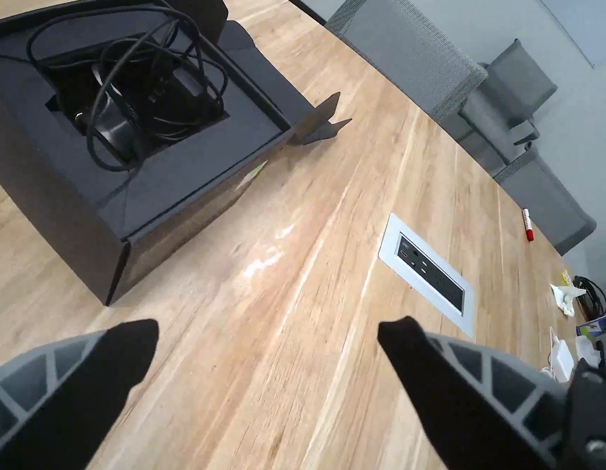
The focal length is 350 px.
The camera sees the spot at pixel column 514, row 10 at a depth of 78.1 inches.
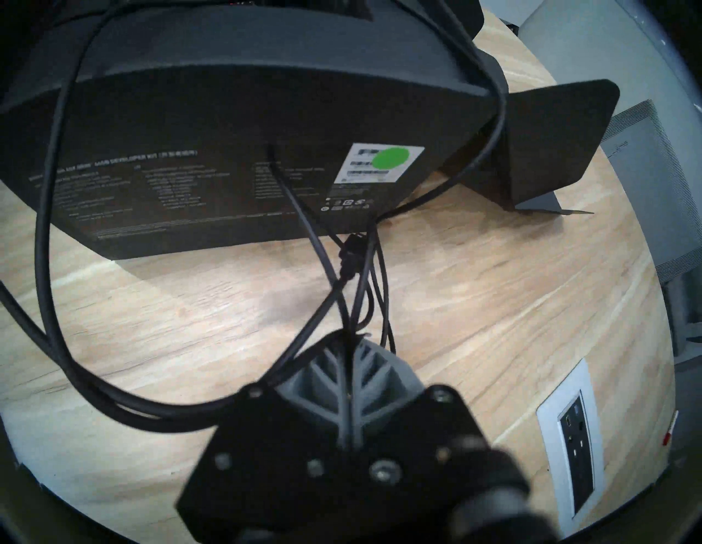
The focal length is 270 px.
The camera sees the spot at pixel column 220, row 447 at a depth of 2.2 inches.
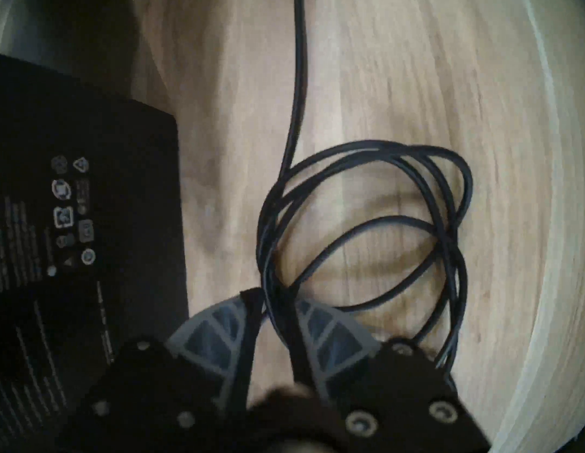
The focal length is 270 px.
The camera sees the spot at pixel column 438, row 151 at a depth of 3.8 inches.
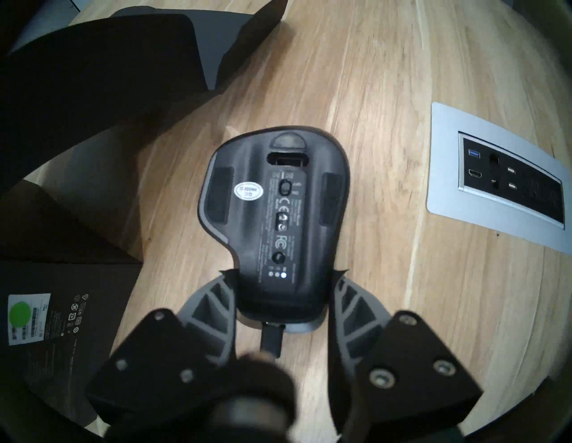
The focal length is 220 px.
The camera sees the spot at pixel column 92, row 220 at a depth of 7.9 inches.
